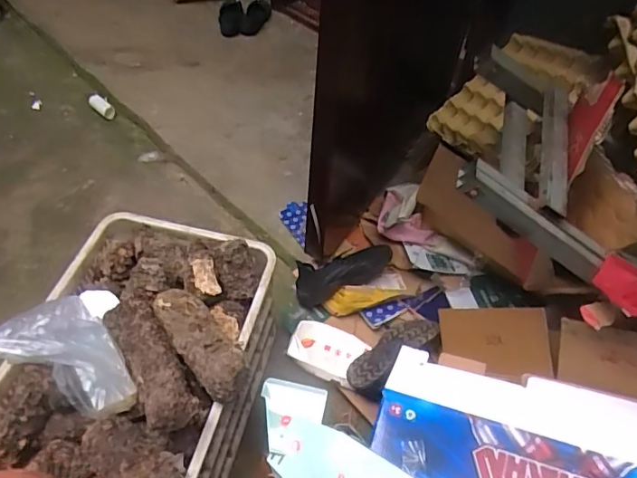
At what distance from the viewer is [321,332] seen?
1.201 m

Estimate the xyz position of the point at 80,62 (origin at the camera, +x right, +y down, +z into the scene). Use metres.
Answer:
(-0.943, -0.697, 1.971)

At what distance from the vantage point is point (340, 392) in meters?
1.151

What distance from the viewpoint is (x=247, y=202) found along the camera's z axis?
157.2 cm

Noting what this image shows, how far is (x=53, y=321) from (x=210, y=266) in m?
0.317

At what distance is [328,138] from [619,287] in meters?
0.680

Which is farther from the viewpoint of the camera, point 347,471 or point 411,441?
point 411,441

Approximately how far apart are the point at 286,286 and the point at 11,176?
97.6 cm

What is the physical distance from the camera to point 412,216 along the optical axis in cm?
131.0

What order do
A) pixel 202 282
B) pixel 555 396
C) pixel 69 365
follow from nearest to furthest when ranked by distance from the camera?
pixel 69 365 < pixel 555 396 < pixel 202 282

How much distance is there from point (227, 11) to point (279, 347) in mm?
1641

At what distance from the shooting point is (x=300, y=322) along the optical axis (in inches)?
47.81

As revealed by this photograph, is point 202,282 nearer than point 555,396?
No

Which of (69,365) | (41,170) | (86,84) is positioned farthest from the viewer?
(86,84)

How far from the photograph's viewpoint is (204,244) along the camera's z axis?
1.113 metres

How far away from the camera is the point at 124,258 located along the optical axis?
1.069 meters

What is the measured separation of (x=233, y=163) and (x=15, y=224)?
2.237 feet

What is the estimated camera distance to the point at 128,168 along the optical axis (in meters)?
1.653

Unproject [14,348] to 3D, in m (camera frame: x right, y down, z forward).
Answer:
(-0.468, 0.170, 0.762)

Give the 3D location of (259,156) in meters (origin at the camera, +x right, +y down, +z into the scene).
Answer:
(-0.192, -0.266, 1.642)

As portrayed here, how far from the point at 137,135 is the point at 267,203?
59.0 centimetres

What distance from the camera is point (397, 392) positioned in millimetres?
982

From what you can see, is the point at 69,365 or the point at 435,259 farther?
the point at 435,259
